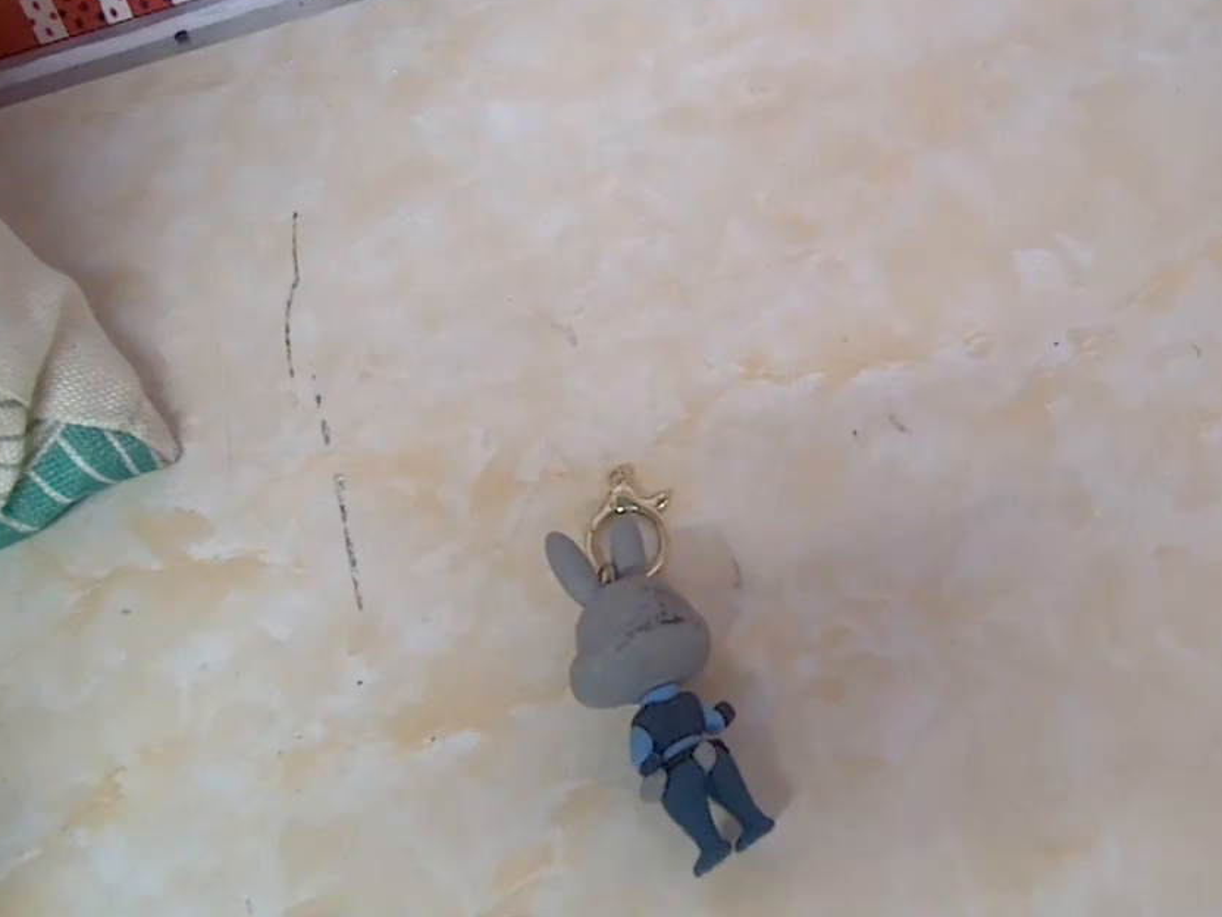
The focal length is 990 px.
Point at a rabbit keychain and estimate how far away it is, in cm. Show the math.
Position in the image: (639, 632)
Endpoints: (596, 515), (708, 871)
Span in pixels = sqrt((708 - 596)^2 + (871 - 515)^2) = 373 px
True span ≈ 9.4 cm
Distance from the camera = focal length * true span / span in pixels = 990 * 9.4 / 373 = 24.9 cm
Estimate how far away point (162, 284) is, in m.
0.34
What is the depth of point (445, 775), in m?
0.25
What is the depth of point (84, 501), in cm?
30.5
